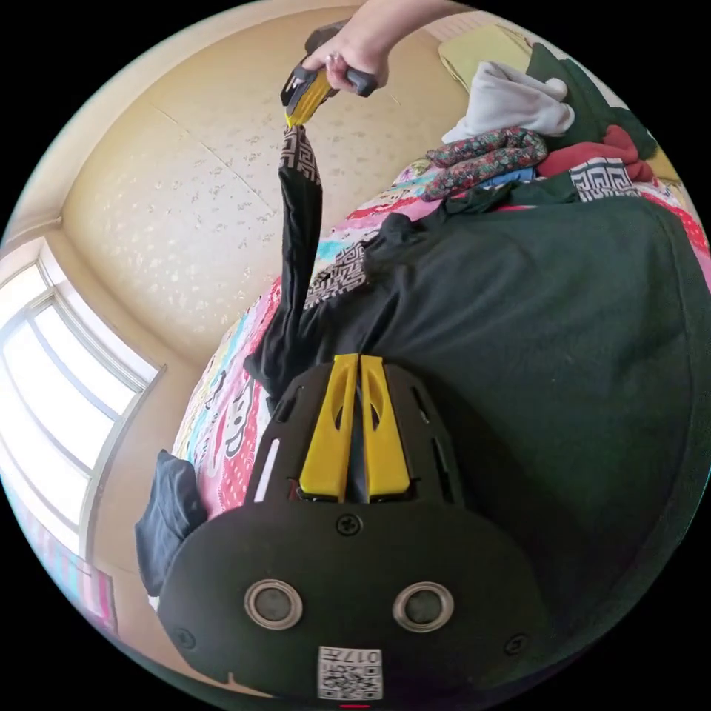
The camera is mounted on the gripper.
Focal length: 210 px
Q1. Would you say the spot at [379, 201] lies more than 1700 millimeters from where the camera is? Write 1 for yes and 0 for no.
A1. 0

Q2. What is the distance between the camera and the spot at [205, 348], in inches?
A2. 55.8 inches

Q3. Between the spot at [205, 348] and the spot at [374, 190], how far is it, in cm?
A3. 168.1 centimeters

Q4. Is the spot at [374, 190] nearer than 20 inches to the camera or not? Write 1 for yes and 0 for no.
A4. 0

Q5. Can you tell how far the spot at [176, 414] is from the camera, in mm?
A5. 1085 millimeters

